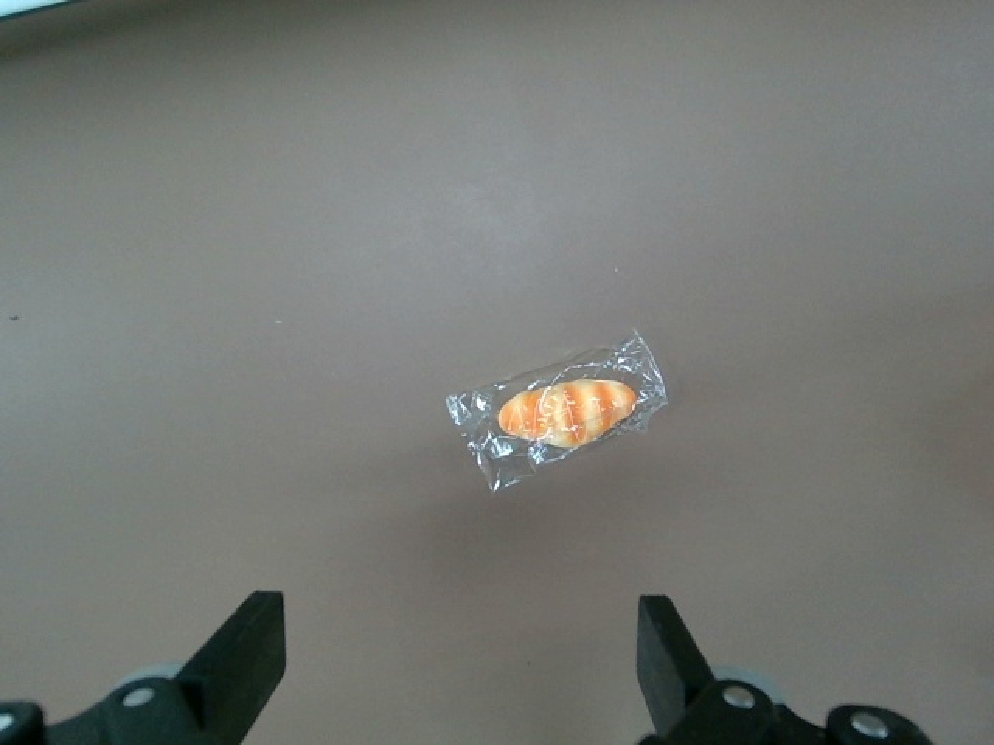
### If I'm looking through this camera, how far away is the croissant at pixel [567, 415]?
569 mm

### What gripper opening do I need for the croissant at pixel [567, 415]?
59 mm

### What is the true length of the croissant at pixel [567, 415], not its size in pixels?
130 mm

